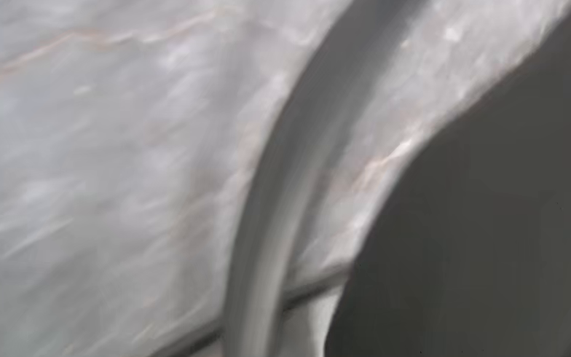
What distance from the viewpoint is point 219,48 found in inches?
4.23

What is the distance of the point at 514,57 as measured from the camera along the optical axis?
124 mm

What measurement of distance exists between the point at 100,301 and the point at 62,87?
3.8 cm

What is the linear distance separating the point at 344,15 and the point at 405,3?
1.6 cm

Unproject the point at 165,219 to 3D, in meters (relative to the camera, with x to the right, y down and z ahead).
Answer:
(-0.023, 0.008, 0.099)

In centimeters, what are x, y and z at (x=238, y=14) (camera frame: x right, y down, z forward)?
(-0.9, -3.1, 10.9)

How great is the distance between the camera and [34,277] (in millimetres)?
93

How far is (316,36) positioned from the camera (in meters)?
0.113

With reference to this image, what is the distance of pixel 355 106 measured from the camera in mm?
112

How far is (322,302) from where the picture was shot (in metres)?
0.103

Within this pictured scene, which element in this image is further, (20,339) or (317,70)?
(317,70)

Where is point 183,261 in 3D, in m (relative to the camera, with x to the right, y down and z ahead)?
(-0.020, 0.016, 0.099)

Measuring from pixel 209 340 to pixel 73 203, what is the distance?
0.117 ft

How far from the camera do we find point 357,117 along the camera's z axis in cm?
11.2

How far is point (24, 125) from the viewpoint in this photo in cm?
9.7

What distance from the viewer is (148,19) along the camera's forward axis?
10.5 centimetres

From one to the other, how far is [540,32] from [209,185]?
9.2cm

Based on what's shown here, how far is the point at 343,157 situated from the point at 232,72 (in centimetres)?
2.9

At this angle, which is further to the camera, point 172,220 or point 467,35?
point 467,35
